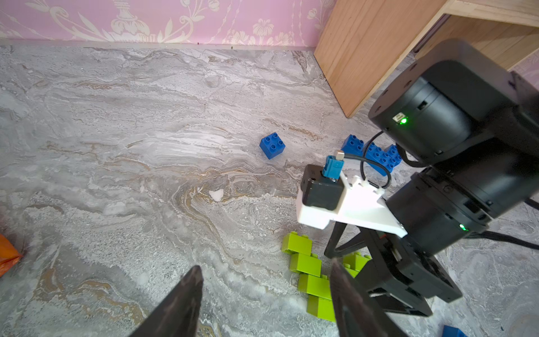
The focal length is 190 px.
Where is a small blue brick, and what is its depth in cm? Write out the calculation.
Pixel: (272, 145)
Edge pixels: (266, 136), (278, 154)
Size in the image = √((278 - 266)² + (154 - 136)²) = 22 px
True size ≈ 3.5 cm
Depth = focal length · true size / size in the image = 190 · 3.5 / 22 = 30.2 cm
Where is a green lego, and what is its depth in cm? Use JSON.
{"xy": [296, 243], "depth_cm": 24.9}
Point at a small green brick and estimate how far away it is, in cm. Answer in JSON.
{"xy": [304, 263], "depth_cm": 24.1}
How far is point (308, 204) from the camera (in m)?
0.167
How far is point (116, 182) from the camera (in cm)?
26.2
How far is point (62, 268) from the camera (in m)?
0.211
